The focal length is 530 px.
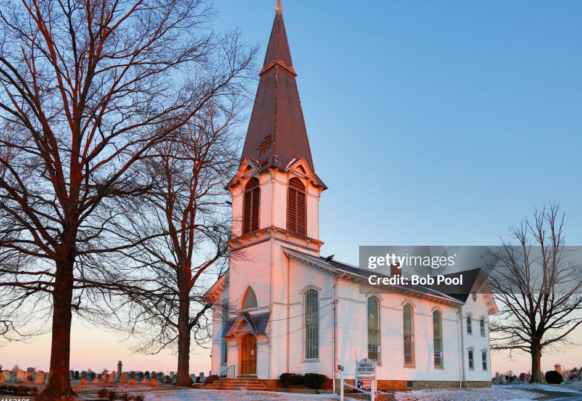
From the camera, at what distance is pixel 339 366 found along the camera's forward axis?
24379 millimetres

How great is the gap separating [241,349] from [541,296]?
2843 cm

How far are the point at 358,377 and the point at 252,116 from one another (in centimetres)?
2001

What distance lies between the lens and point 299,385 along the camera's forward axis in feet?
85.1

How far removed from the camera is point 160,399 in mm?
18945

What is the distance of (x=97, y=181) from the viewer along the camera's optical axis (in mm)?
14603

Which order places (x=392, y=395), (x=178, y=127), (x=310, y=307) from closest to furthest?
(x=178, y=127) → (x=392, y=395) → (x=310, y=307)

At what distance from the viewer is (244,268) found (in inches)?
1227

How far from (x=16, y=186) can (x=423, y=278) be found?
36.1m

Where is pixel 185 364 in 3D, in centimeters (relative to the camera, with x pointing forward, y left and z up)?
(2560, 511, -794)

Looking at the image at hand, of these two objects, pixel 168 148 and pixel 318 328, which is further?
pixel 318 328

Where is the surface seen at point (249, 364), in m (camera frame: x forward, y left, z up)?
(29.21, 2.32, -9.08)

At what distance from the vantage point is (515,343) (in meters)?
45.9

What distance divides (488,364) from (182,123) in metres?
33.6

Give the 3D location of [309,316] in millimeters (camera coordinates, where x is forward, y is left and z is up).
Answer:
(27526, -968, -6090)

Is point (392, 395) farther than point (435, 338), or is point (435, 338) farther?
point (435, 338)

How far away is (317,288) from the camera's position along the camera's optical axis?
2739 cm

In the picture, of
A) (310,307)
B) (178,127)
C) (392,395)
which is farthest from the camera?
(310,307)

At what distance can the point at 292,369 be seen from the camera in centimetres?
2757

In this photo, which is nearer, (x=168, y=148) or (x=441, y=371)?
(x=168, y=148)

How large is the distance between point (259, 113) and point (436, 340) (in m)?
18.6

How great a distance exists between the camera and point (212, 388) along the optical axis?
28144 millimetres

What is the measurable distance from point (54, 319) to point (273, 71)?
23.8 m
